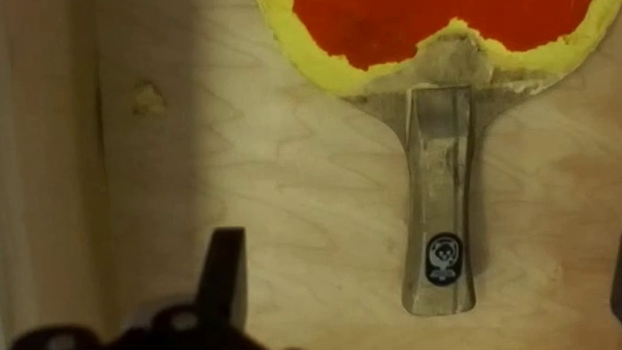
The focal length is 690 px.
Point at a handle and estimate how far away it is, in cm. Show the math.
Position in the image: (440, 203)
Opposite edges: (409, 200), (470, 200)
Span in pixels = 470 − 409 = 61 px
Real span ≈ 2.5 cm
Depth = focal length × real span / span in pixels = 690 × 2.5 / 61 = 28.3 cm
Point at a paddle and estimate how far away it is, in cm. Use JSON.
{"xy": [441, 62], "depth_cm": 26.8}
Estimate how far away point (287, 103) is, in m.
0.286
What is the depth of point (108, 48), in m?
0.275
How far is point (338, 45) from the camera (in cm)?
26.3
